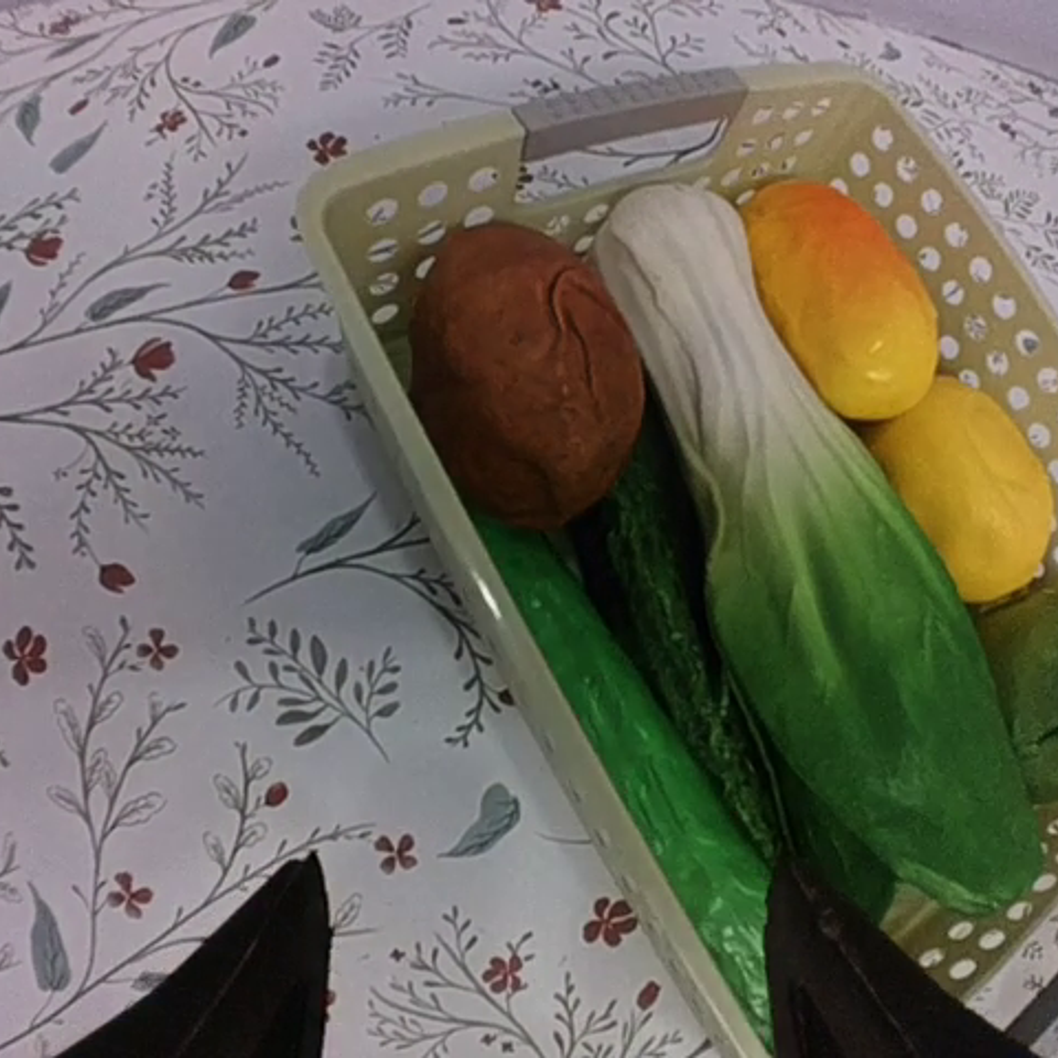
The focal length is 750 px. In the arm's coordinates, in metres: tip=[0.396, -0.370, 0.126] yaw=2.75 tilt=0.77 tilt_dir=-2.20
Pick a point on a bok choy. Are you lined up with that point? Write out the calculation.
Bok choy: pixel (818, 598)
Spot straight below the gripper: (459, 815)
Gap right in the image ≈ 0.081 m
Gap up in the image ≈ 0.054 m
Image right, in the arm's axes = (cos(yaw), sin(yaw)) = (cos(2.75), sin(2.75)) = (-0.924, 0.382)
Image up, in the arm's axes = (-sin(yaw), cos(yaw)) = (-0.382, -0.924)
Move = gap right × image right + gap up × image up = 0.081 × (-0.924, 0.382) + 0.054 × (-0.382, -0.924) = (-0.095, -0.019) m
Goal = tip + move = (0.396, -0.370) + (-0.095, -0.019) = (0.301, -0.389) m
Length of the move = √((-0.095)² + (-0.019)²) = 0.097 m
Lined up (within 0.02 m)? 0.097 ≥ 0.02, so no
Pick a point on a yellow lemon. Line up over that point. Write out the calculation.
Yellow lemon: pixel (966, 488)
Spot straight below the gripper: (459, 815)
Gap right in the image ≈ 0.146 m
Gap up in the image ≈ 0.091 m
Image right, in the arm's axes = (cos(yaw), sin(yaw)) = (cos(2.75), sin(2.75)) = (-0.924, 0.382)
Image up, in the arm's axes = (-sin(yaw), cos(yaw)) = (-0.382, -0.924)
Move = gap right × image right + gap up × image up = 0.146 × (-0.924, 0.382) + 0.091 × (-0.382, -0.924) = (-0.170, -0.028) m
Goal = tip + move = (0.396, -0.370) + (-0.170, -0.028) = (0.226, -0.398) m
Length of the move = √((-0.170)² + (-0.028)²) = 0.172 m
Lined up before the move (within 0.02 m)? 0.172 ≥ 0.02, so no
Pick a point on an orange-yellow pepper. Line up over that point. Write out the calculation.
Orange-yellow pepper: pixel (840, 298)
Spot straight below the gripper: (459, 815)
Gap right in the image ≈ 0.100 m
Gap up in the image ≈ 0.143 m
Image right, in the arm's axes = (cos(yaw), sin(yaw)) = (cos(2.75), sin(2.75)) = (-0.924, 0.382)
Image up, in the arm's axes = (-sin(yaw), cos(yaw)) = (-0.382, -0.924)
Move = gap right × image right + gap up × image up = 0.100 × (-0.924, 0.382) + 0.143 × (-0.382, -0.924) = (-0.147, -0.094) m
Goal = tip + move = (0.396, -0.370) + (-0.147, -0.094) = (0.249, -0.464) m
Length of the move = √((-0.147)² + (-0.094)²) = 0.174 m
Lined up before the move (within 0.02 m)? 0.174 ≥ 0.02, so no
